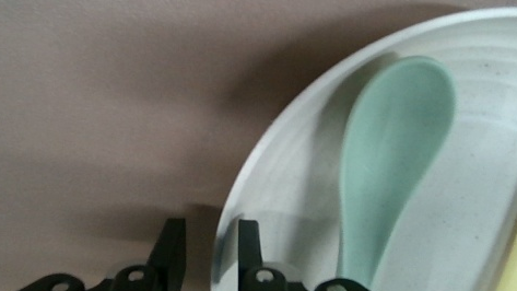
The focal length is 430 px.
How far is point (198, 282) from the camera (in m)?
0.178
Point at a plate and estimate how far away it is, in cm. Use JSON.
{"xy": [514, 58], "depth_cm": 15.4}
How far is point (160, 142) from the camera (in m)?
0.165
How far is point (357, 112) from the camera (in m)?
0.147
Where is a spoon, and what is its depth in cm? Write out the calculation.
Position in the image: (400, 120)
Opposite edges: (341, 234), (432, 59)
Apparent span = sqrt((432 - 341)^2 + (234 - 59)^2) = 197 px
Physical span: about 7.2 cm
Distance from the camera = focal length * physical span / apparent span = 430 * 7.2 / 197 = 15.7 cm
